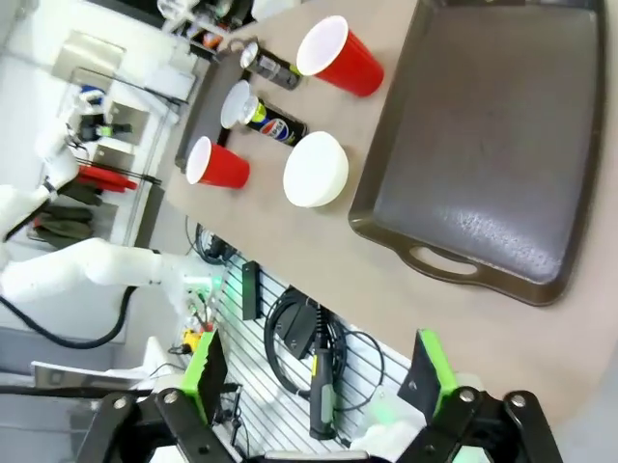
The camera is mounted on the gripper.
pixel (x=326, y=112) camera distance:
0.564 metres
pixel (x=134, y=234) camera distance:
3.976 metres
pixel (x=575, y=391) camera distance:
0.240 metres
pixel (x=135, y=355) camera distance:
3.599 metres
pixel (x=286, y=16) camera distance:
0.737 metres
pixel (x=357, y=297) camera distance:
0.454 metres
